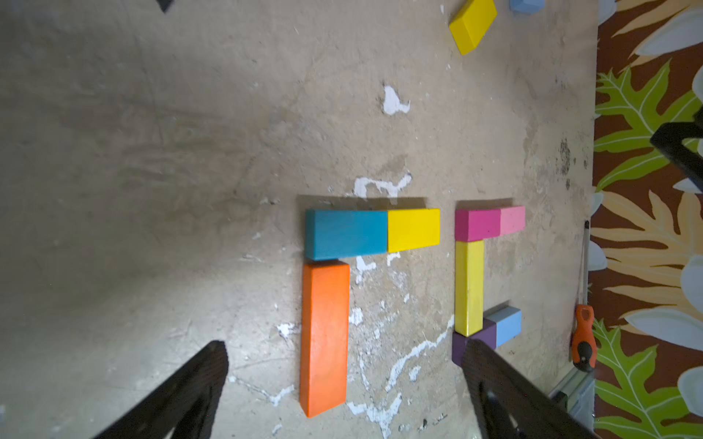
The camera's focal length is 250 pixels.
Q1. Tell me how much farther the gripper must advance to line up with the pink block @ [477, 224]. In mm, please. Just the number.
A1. 154

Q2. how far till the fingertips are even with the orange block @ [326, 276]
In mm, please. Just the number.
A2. 62

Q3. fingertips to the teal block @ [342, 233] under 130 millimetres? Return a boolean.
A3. True

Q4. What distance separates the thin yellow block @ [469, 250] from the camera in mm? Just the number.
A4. 244

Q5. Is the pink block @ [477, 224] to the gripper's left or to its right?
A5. right

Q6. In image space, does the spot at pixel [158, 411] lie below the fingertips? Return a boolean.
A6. True

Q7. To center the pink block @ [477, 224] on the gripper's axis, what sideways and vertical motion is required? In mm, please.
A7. 129 to the right / 31 down

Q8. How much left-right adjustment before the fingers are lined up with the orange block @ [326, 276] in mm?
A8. 15 to the left

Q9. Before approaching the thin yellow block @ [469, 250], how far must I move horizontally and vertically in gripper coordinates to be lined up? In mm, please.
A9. 120 to the right / 51 down

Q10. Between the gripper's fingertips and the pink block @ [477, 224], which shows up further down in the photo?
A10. The gripper's fingertips

